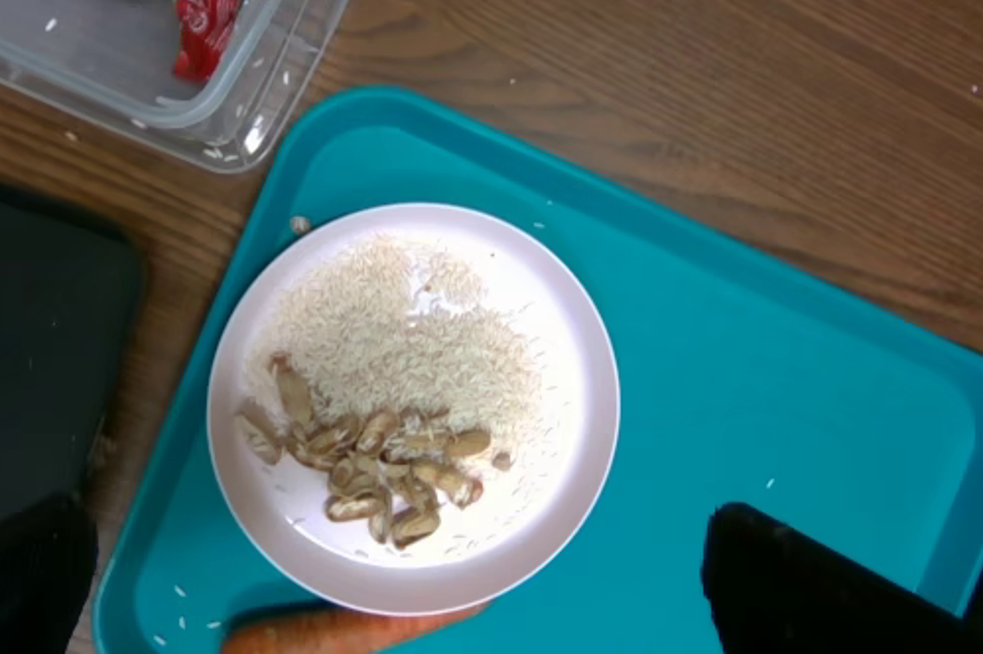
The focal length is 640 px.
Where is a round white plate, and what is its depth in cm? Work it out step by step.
Position in the image: (499, 538)
Endpoints: (209, 410), (617, 410)
Apparent size = 617 - 209 = 408 px
Real size ≈ 18.6 cm
Depth = focal length * real size / apparent size = 640 * 18.6 / 408 = 29.2 cm
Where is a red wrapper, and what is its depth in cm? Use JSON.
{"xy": [205, 4], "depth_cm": 24.6}
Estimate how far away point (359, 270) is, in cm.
29.4
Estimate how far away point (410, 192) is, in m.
0.302
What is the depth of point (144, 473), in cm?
29.4
